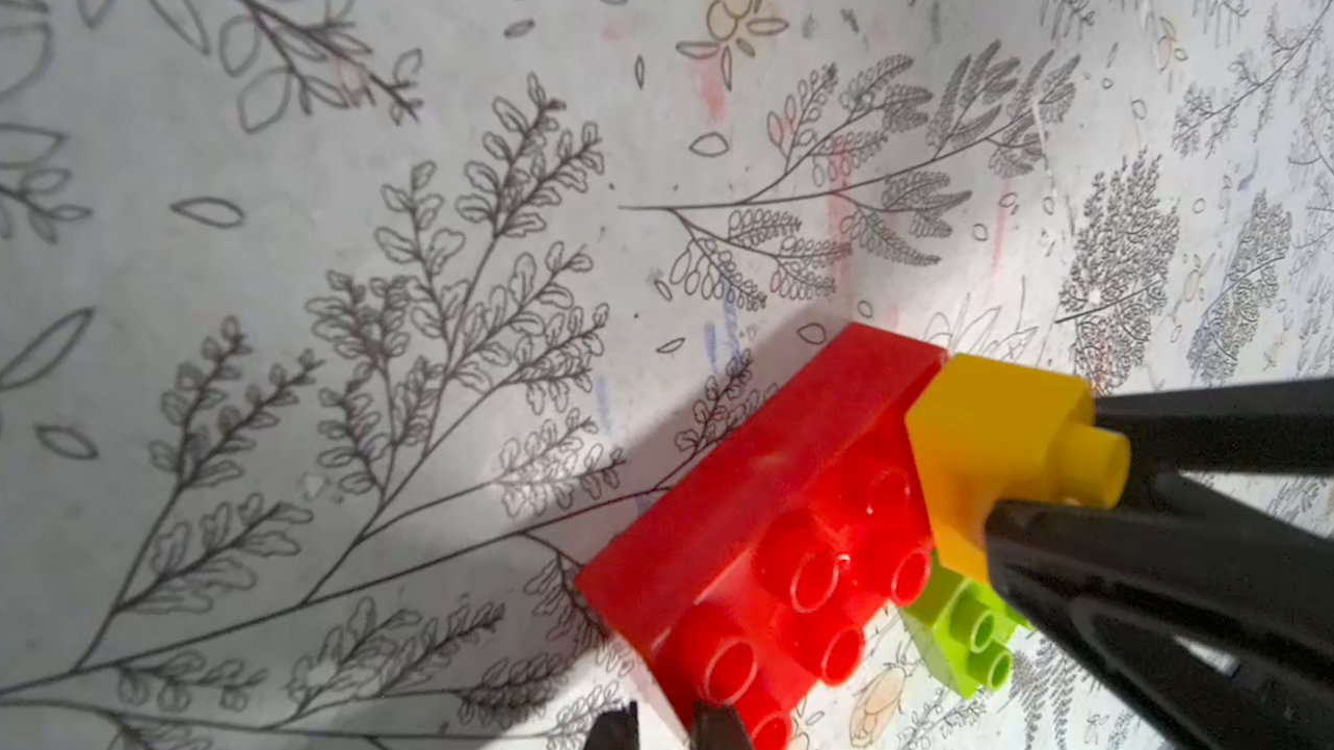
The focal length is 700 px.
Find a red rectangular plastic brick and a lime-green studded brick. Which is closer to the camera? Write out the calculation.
Red rectangular plastic brick: at (749, 577), depth ≈ 9.5 cm
Lime-green studded brick: at (964, 625), depth ≈ 14.6 cm
Compare the depths: 9.5 < 14.6
Closer to the camera: red rectangular plastic brick
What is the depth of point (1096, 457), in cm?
8.9
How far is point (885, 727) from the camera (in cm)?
16.1
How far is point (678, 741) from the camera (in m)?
0.122
